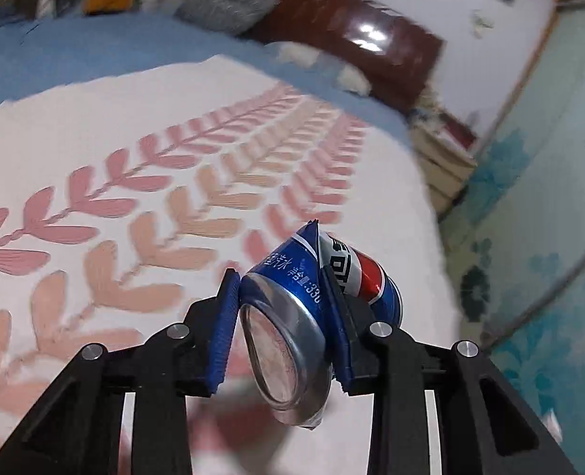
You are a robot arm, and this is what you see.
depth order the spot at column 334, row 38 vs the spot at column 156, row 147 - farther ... The spot at column 334, row 38
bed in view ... Yes
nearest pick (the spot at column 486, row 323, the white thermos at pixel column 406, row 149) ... Not found
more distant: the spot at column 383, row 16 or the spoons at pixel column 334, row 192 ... Not in the image
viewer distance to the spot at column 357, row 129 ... 86.7 centimeters
